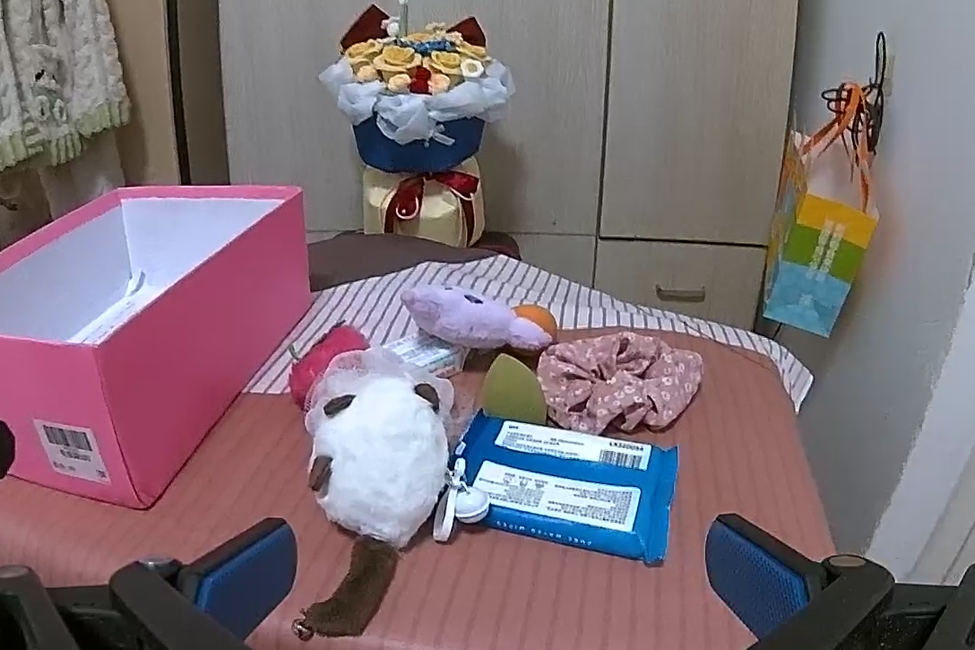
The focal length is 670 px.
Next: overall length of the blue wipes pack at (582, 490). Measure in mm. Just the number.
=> 117
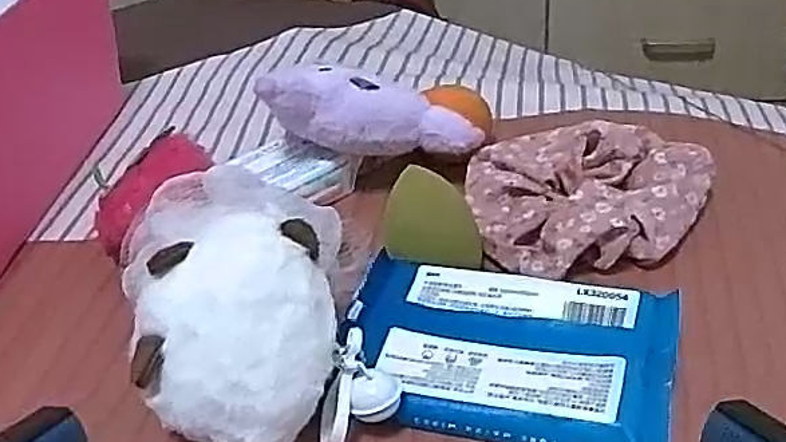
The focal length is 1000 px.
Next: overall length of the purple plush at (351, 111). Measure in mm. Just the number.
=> 109
